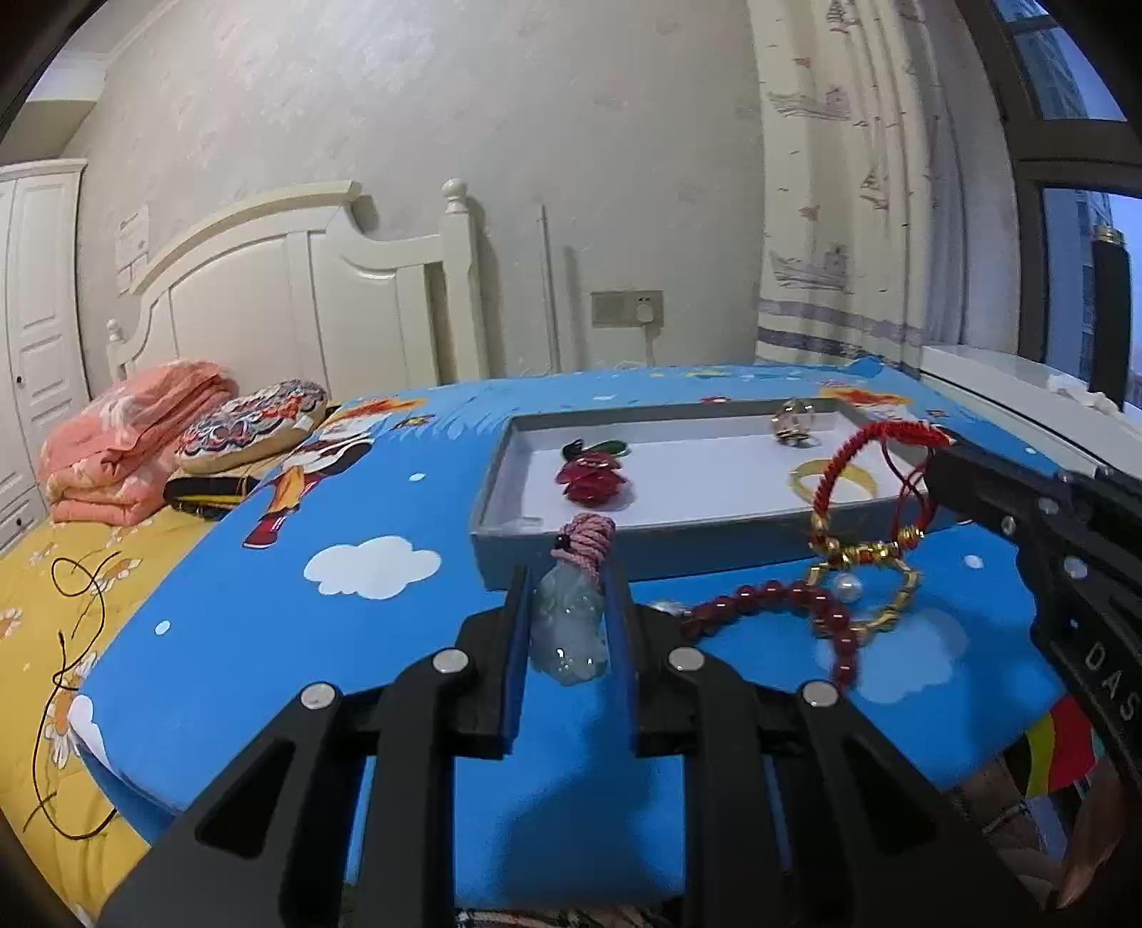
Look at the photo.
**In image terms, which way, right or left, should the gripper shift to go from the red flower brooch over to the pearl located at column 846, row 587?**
right

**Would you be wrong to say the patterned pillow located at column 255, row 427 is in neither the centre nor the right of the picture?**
no

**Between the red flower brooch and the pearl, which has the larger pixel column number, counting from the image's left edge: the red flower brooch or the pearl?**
the pearl

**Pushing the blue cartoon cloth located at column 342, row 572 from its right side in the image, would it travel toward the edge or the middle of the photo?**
the edge

